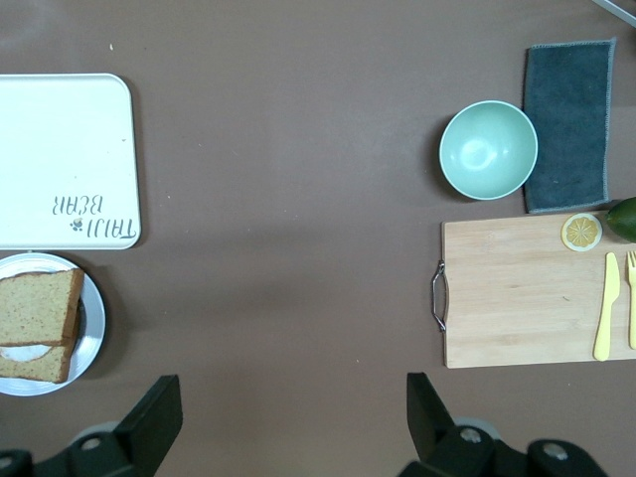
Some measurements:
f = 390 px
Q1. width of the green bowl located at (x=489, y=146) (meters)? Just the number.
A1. 0.129

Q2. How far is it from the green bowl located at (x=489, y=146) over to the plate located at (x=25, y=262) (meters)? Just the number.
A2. 0.742

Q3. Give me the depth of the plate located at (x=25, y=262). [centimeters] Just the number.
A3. 61.1

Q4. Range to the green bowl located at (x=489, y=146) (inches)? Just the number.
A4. 21.9

